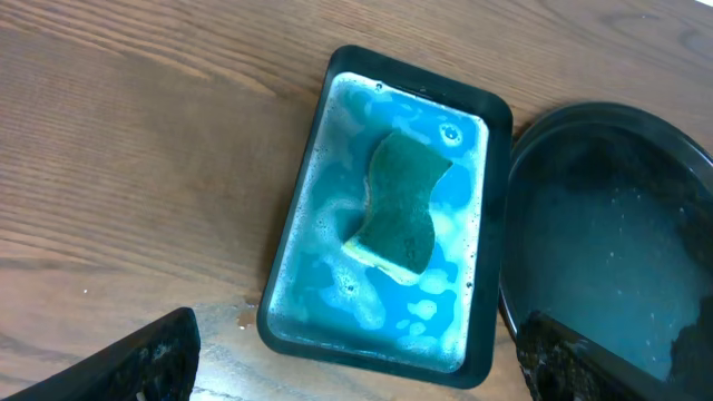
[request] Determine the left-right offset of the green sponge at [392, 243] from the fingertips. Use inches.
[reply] It's 1 in to the right.
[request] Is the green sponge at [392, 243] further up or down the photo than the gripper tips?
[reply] The green sponge at [392, 243] is further up in the photo.
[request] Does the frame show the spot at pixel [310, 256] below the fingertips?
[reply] No.
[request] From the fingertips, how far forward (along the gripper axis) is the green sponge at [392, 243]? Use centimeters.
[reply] About 18 cm, forward only.
